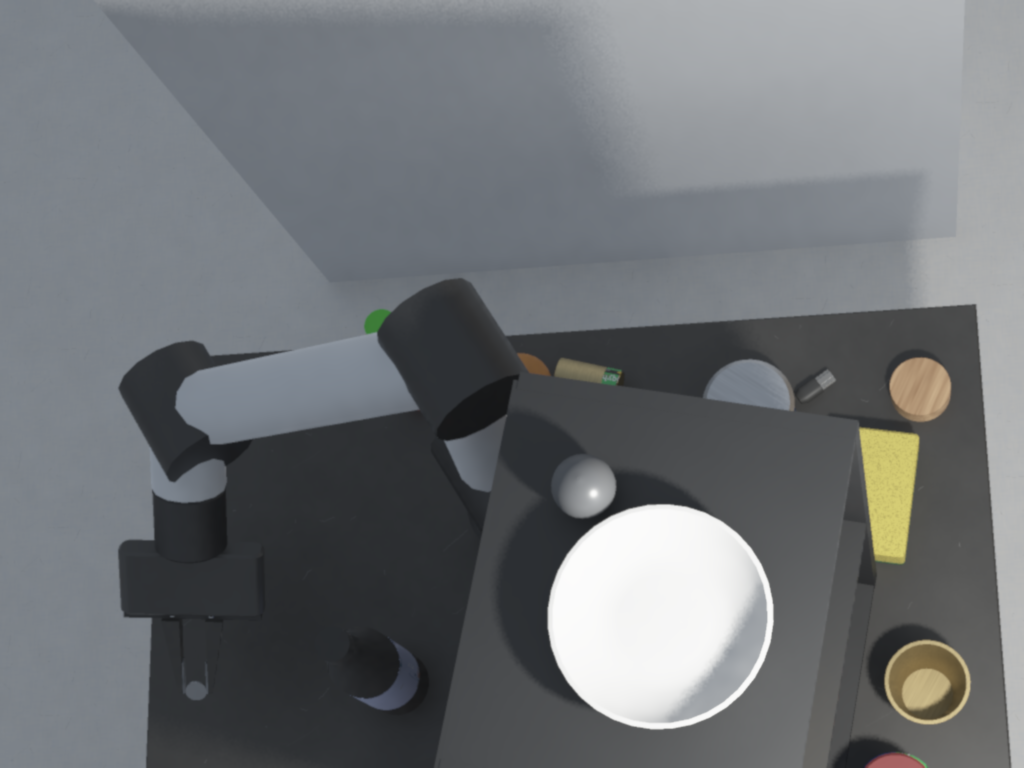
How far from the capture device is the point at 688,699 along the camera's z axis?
136.1 centimetres

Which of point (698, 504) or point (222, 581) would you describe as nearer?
point (698, 504)

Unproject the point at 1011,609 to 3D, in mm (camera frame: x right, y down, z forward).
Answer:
(598, 270, 2527)

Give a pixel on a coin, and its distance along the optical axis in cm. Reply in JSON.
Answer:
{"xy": [196, 690], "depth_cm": 191.2}

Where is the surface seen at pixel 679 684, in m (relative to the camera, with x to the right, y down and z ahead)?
(0.109, 0.195, 1.371)

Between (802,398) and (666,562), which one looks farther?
(802,398)

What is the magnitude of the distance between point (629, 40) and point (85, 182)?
107.7 centimetres

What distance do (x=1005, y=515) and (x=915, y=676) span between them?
28.59 inches

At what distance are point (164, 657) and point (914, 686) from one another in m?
0.705

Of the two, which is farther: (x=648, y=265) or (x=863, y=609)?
(x=648, y=265)

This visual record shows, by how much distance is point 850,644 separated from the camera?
1.891 m

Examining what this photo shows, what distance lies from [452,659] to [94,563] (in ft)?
3.065

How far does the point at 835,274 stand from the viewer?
268.3 cm

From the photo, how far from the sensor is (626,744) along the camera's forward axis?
137.3 centimetres

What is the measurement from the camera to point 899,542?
188.2 cm

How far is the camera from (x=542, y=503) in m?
1.428

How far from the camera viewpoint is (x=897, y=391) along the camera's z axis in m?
1.936

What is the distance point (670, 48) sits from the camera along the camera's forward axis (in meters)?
2.130

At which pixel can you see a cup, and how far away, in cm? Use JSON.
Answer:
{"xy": [927, 682], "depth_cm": 187.8}
